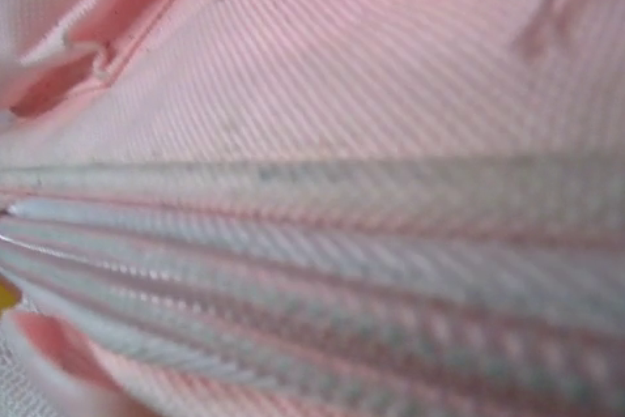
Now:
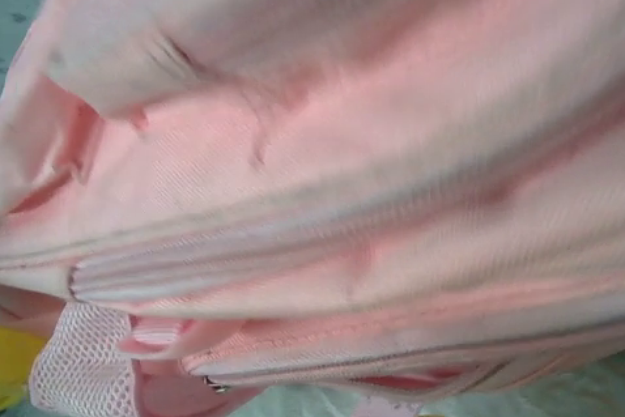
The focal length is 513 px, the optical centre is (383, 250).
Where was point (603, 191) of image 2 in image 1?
out of view
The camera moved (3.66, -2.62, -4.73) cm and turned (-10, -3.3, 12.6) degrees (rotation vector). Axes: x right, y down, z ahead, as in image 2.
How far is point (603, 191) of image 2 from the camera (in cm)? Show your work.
Same point in image 1: out of view, so can't triangulate
Depth by eye ≈ 7.6 cm
